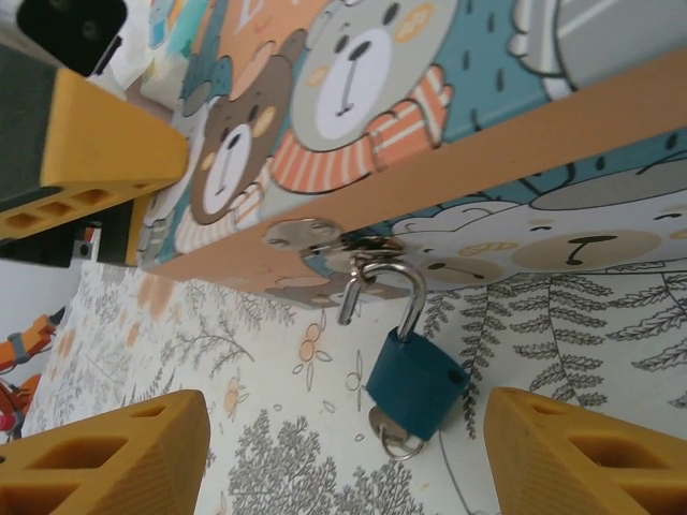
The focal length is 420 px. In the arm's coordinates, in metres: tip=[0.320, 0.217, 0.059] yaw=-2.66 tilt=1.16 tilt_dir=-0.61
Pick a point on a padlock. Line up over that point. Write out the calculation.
Padlock: pixel (415, 383)
Where the gripper would land: (432, 422)
Error right in the image ≈ 0.000 m
Error up in the image ≈ 0.009 m
Image right, in the arm's axes = (cos(yaw), sin(yaw)) = (cos(-2.66), sin(-2.66)) = (-0.886, -0.463)
Image up, in the arm's axes = (-sin(yaw), cos(yaw)) = (0.463, -0.886)
Move = error right * image right + error up * image up = 0.000 * (-0.886, -0.463) + 0.009 * (0.463, -0.886) = (0.004, -0.008) m
New position = tip + move = (0.320, 0.217) + (0.004, -0.008) = (0.324, 0.209) m
Length of the move = sqrt(0.004^2 + (-0.008)^2) = 0.009 m
Already lined up (within 0.02 m)? 0.009 < 0.02, so yes
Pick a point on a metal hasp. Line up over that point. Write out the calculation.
Metal hasp: pixel (363, 274)
Where the gripper would land: (432, 422)
Error right in the image ≈ 0.004 m
Error up in the image ≈ 0.033 m
Image right, in the arm's axes = (cos(yaw), sin(yaw)) = (cos(-2.66), sin(-2.66)) = (-0.886, -0.463)
Image up, in the arm's axes = (-sin(yaw), cos(yaw)) = (0.463, -0.886)
Move = error right * image right + error up * image up = 0.004 * (-0.886, -0.463) + 0.033 * (0.463, -0.886) = (0.012, -0.031) m
New position = tip + move = (0.320, 0.217) + (0.012, -0.031) = (0.332, 0.186) m
Length of the move = sqrt(0.012^2 + (-0.031)^2) = 0.033 m
Already lined up (within 0.02 m)? 0.033 >= 0.02, so no
